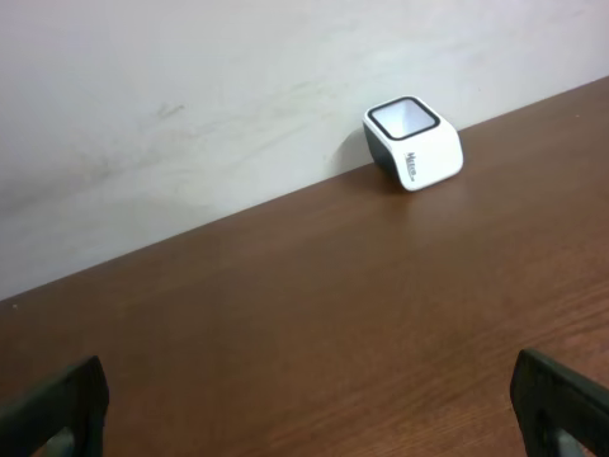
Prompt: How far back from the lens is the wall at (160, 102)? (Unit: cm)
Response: That's 54.7 cm.

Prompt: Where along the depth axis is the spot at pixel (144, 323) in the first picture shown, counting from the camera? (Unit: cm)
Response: About 45.5 cm.

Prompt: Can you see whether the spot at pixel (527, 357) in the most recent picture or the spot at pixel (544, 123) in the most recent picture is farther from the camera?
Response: The spot at pixel (544, 123) in the most recent picture, it's more distant.

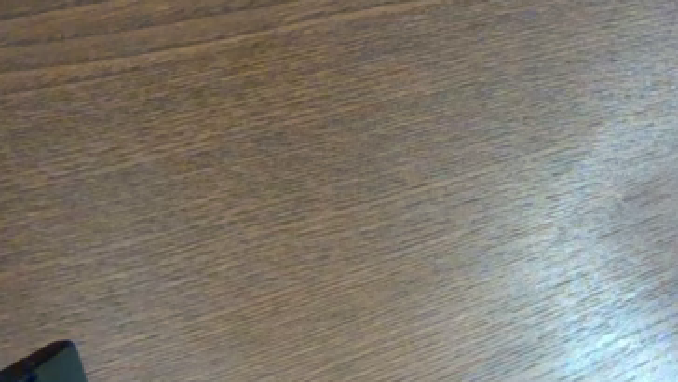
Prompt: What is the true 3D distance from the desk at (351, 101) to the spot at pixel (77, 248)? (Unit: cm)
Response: That's roughly 8.3 cm.

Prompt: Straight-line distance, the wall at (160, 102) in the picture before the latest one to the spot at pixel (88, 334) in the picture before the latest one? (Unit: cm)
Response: roughly 30.3 cm

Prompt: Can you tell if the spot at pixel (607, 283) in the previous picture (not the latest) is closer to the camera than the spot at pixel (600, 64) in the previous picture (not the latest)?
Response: yes

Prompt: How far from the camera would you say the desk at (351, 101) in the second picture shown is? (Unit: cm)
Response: The desk at (351, 101) in the second picture shown sits about 16.7 cm away.

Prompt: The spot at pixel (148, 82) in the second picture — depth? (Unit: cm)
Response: Around 15.5 cm.

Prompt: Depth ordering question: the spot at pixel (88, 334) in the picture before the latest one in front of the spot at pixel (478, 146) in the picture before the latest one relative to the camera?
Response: yes

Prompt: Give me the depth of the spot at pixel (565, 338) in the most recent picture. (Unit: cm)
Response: I'd estimate 21.3 cm.

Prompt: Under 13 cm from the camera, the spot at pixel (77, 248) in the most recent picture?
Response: no

